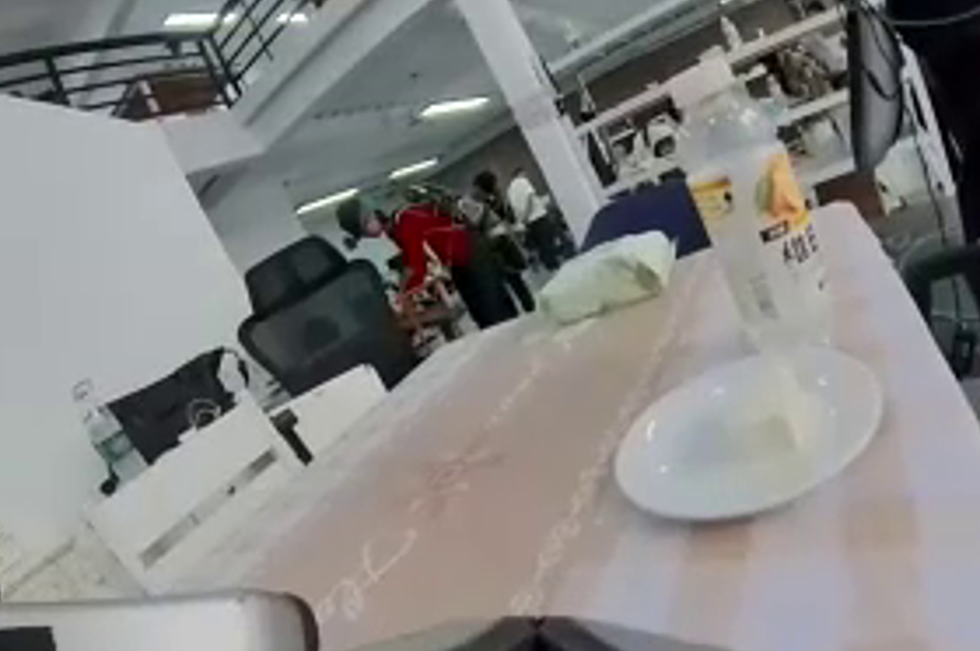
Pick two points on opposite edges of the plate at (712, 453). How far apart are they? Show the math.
True span ≈ 15.2 cm
Edge pixels: (617, 480), (879, 393)
Span in pixels = sqrt((879 - 617)^2 + (480 - 393)^2) = 276 px
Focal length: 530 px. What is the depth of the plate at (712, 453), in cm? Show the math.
Distance from the camera = focal length * true span / span in pixels = 530 * 15.2 / 276 = 29.2 cm
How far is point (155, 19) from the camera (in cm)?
343.4
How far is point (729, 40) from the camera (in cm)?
262.5
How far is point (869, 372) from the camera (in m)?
0.271
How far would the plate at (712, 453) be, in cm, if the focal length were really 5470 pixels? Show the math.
Distance from the camera = focal length * true span / span in pixels = 5470 * 15.2 / 276 = 301.2 cm
